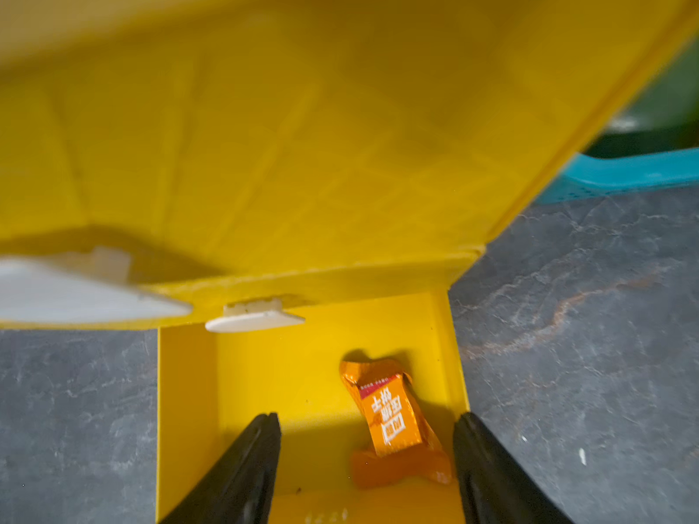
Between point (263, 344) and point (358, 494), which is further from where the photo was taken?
point (263, 344)

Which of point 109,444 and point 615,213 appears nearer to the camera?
point 615,213

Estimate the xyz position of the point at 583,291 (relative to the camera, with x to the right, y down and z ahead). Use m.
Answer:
(0.174, 0.021, 0.208)

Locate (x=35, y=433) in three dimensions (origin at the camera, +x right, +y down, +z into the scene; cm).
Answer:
(-27.3, 14.0, 27.2)

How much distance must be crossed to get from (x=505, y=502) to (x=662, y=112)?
0.199m

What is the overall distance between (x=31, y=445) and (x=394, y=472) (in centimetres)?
31.4

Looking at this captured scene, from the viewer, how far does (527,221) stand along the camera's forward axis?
0.742 ft

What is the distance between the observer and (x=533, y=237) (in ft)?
0.731

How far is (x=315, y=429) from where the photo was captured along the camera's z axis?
0.222m

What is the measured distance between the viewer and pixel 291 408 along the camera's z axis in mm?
229

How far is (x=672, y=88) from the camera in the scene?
0.141 metres

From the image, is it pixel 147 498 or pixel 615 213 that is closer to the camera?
pixel 615 213

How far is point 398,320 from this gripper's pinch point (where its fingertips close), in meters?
0.133

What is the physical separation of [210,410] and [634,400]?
302 mm

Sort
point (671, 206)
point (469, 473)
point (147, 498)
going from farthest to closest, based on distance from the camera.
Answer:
point (147, 498)
point (671, 206)
point (469, 473)

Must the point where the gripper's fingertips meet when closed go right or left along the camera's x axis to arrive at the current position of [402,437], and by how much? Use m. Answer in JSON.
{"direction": "right", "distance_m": 0.029}

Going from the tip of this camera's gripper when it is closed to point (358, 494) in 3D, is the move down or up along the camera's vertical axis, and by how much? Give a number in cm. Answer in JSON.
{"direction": "down", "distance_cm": 9.9}

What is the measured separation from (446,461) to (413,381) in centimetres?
5.0

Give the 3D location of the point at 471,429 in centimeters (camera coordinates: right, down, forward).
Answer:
(3.5, 4.4, 8.1)

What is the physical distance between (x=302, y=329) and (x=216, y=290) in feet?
0.502

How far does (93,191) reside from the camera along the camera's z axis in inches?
1.61

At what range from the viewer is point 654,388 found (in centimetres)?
18.6

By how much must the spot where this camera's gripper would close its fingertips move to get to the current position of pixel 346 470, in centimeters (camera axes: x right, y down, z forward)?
(-0.8, 9.0, 11.8)

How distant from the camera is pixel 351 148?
0.120 ft

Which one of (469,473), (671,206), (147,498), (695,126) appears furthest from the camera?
(147,498)

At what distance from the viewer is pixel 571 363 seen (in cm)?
20.0

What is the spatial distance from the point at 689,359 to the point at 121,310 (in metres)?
0.310
